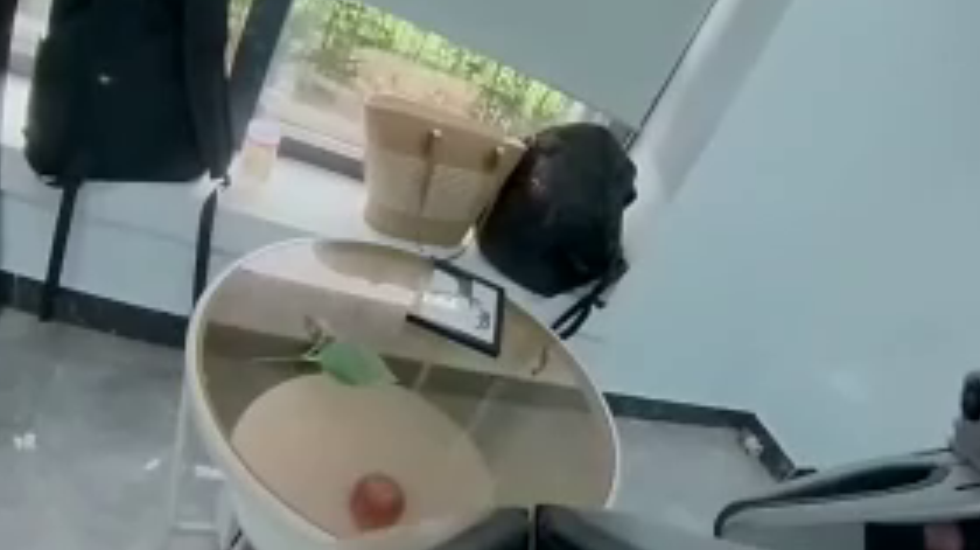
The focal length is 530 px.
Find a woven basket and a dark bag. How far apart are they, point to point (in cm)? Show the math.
Woven basket: at (435, 169), depth: about 112.8 cm
Dark bag: at (551, 232), depth: about 115.5 cm
Difference across the image: about 28.5 cm
Depth difference = 115.5 - 112.8 = 2.7 cm
Total distance = sqrt(difference across the image^2 + depth difference^2) = sqrt(28.5^2 + 2.7^2) = 28.6 cm
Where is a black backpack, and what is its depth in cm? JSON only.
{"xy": [131, 64], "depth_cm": 77.7}
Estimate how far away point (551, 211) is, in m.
1.136
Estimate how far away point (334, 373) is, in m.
0.630
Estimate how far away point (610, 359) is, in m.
1.563
